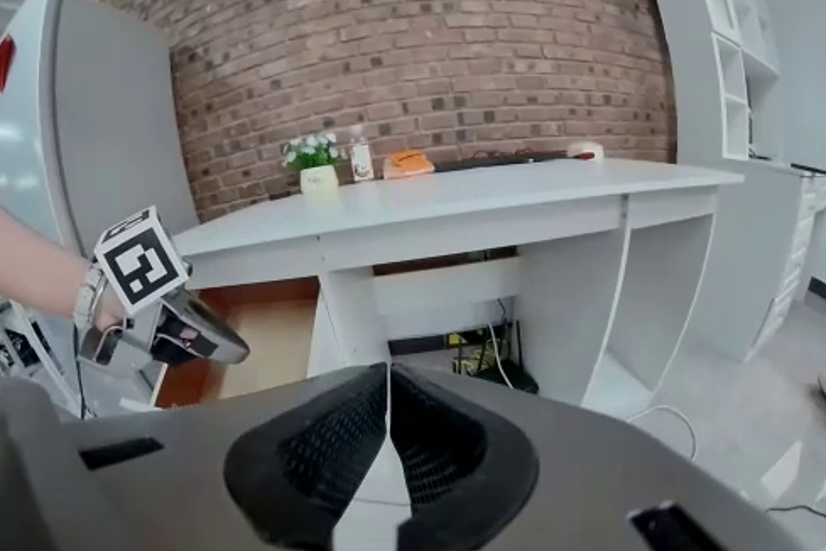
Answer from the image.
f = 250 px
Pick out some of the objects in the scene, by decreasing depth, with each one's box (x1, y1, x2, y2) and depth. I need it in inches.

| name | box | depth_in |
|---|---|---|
| orange packet | [383, 150, 434, 179] | 30.5 |
| clear plastic bottle | [350, 125, 375, 183] | 30.3 |
| potted plant | [282, 132, 341, 193] | 30.2 |
| white roll | [566, 142, 605, 161] | 27.1 |
| wooden drawer | [155, 277, 319, 407] | 19.3 |
| white desk | [176, 161, 742, 416] | 16.5 |

